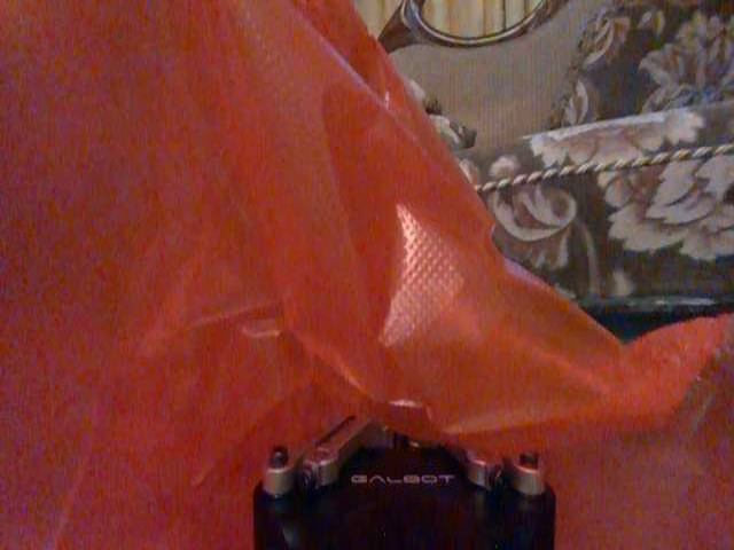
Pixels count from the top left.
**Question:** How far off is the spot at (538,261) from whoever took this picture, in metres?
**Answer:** roughly 0.61 metres

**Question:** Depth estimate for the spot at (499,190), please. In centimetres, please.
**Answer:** roughly 63 centimetres

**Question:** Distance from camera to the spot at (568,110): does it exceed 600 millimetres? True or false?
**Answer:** true

